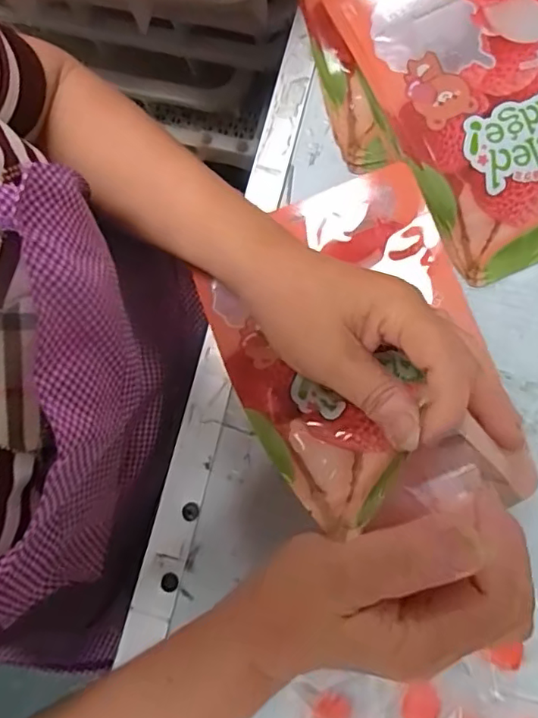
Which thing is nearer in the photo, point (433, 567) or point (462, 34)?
point (433, 567)

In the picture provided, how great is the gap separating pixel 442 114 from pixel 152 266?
221mm

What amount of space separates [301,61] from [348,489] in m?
0.308

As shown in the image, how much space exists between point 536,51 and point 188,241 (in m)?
0.269

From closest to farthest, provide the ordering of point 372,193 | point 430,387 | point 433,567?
point 433,567 < point 430,387 < point 372,193

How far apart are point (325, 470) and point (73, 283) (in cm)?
14.0

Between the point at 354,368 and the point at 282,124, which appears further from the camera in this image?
the point at 282,124

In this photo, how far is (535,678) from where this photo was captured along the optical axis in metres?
0.330

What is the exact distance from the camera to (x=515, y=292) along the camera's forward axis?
0.355m

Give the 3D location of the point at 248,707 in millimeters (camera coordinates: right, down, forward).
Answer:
(-7, 146, 265)

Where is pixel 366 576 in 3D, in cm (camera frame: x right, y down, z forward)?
(3.7, 7.9, 22.1)

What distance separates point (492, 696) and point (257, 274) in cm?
26.1

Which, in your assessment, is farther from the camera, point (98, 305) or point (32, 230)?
point (98, 305)

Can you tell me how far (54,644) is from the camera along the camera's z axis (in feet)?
1.300

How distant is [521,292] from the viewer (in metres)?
0.355

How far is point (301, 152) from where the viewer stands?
38.0 cm

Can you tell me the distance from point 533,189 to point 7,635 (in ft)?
1.430

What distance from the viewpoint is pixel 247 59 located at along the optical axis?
1.681ft

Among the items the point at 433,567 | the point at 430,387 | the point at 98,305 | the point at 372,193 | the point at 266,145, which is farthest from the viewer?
the point at 266,145

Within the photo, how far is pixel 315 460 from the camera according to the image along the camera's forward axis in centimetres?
26.2

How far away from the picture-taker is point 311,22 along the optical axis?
0.382m

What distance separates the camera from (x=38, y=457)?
0.255m

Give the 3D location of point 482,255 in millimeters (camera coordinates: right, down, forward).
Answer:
(143, -70, 356)
